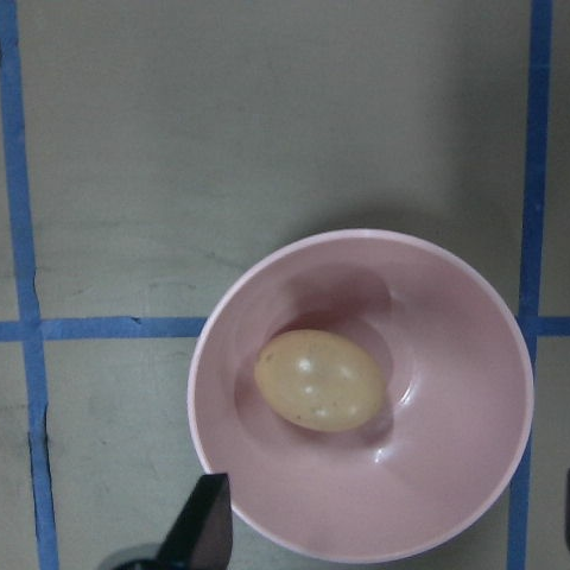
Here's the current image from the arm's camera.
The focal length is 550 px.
Does moving the pink bowl @ [380, 492] to the image centre require increasing its x-coordinate? Answer: No.
A person stands in front of the camera, facing it. Which of their hands, right or left, is nearer to the pink bowl @ [380, 492]? Answer: Left.
